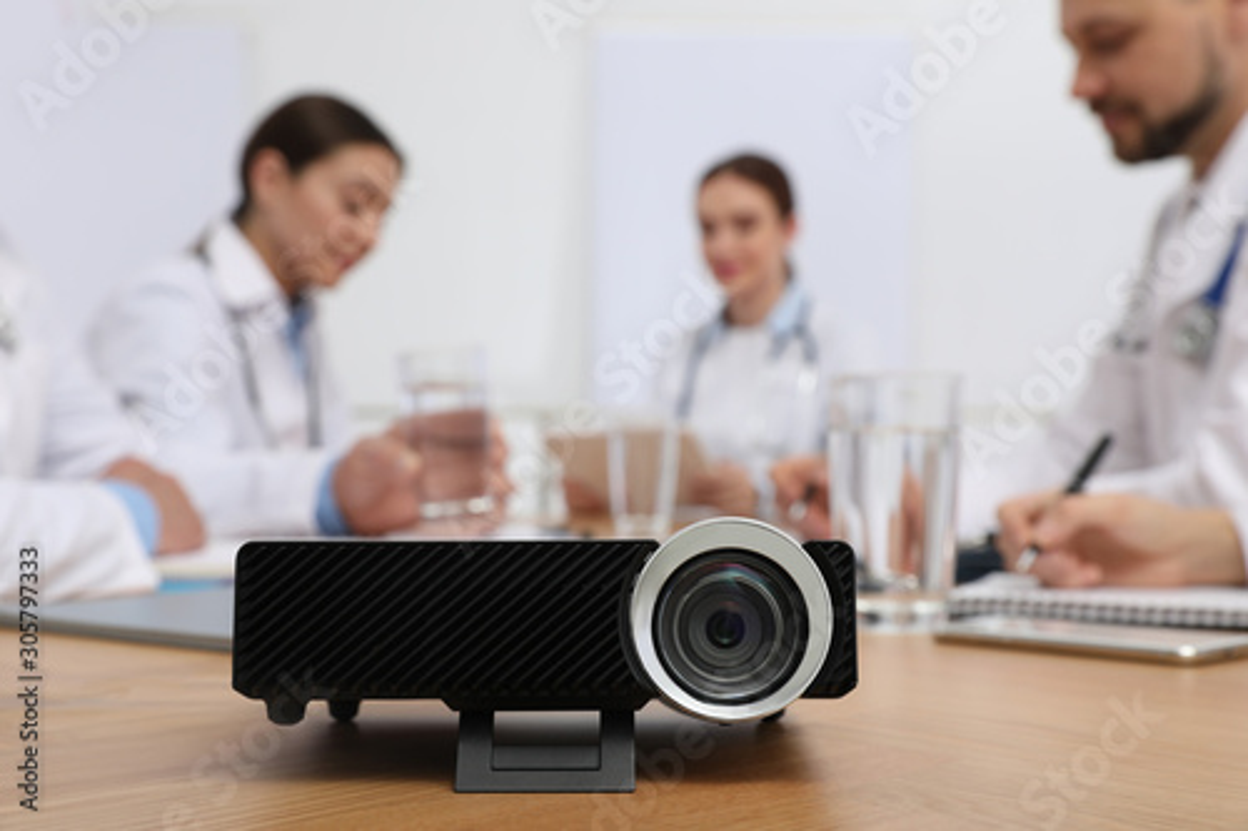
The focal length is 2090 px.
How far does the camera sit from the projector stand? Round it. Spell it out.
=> Twenty-eight inches.
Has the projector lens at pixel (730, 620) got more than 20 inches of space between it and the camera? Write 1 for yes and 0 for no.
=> 1
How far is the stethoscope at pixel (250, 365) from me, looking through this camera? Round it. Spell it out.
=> One hundred three inches.
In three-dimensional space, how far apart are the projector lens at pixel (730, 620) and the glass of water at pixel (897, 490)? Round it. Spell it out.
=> Nineteen inches.
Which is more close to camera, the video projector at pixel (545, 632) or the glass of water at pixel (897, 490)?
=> The video projector.
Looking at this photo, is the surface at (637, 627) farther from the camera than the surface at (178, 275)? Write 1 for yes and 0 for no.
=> 0
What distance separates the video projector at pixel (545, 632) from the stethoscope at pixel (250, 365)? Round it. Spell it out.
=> Seventy-seven inches.
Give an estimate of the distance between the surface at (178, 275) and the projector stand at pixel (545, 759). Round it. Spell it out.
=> Seventy-seven inches.
